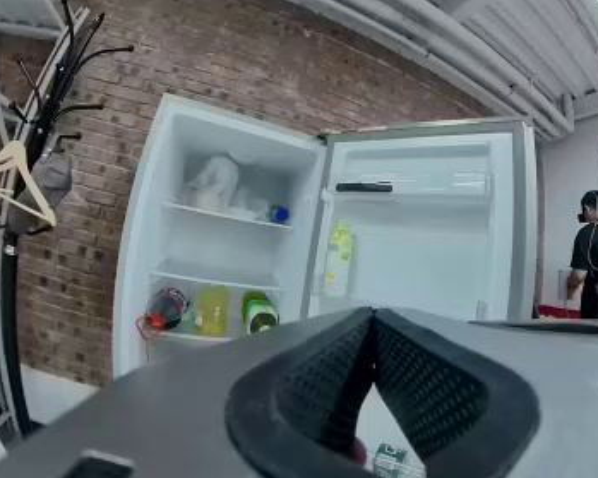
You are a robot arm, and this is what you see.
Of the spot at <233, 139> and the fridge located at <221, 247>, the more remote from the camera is the fridge located at <221, 247>.
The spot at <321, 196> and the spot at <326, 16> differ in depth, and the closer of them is the spot at <321, 196>.
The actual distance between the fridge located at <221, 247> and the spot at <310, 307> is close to 23.0 inches.
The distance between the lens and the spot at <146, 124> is 42.9 inches.
